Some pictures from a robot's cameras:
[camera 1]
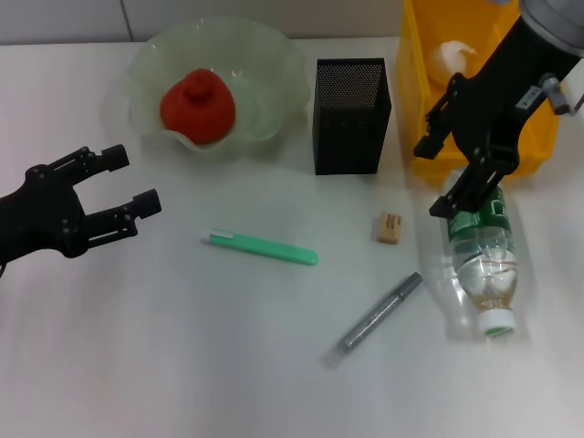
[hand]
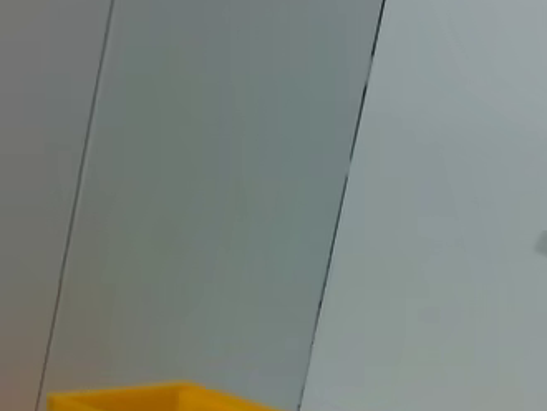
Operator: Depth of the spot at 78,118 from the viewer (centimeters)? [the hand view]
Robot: 61.6 centimetres
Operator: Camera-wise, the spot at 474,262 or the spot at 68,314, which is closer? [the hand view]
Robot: The spot at 68,314
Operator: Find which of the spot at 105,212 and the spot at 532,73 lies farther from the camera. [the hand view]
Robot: The spot at 532,73
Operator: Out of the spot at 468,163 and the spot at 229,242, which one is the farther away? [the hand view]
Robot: The spot at 468,163
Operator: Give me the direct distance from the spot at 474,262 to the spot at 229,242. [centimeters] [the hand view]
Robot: 25.6 centimetres
